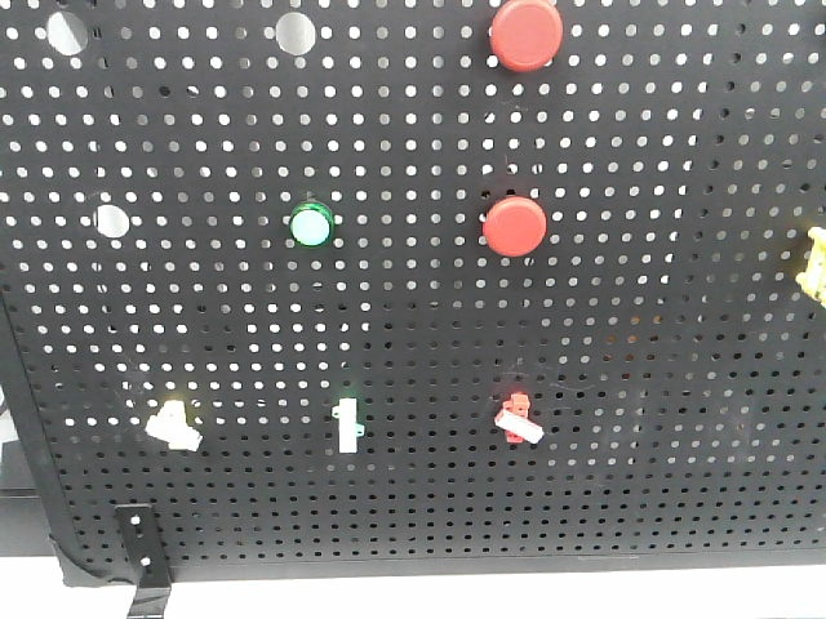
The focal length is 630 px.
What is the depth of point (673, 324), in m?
0.455
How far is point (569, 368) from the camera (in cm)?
46.3
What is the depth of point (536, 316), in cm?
44.3
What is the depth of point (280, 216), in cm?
40.3
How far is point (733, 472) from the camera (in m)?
0.512
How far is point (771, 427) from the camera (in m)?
0.494
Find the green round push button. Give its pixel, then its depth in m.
(311, 223), 0.394 m
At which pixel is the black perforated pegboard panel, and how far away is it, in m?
(283, 279), 0.422 m
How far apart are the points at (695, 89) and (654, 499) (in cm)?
32.4
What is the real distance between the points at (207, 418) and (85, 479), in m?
0.118
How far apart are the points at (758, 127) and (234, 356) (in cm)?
37.4
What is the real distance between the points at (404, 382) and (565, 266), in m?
0.141
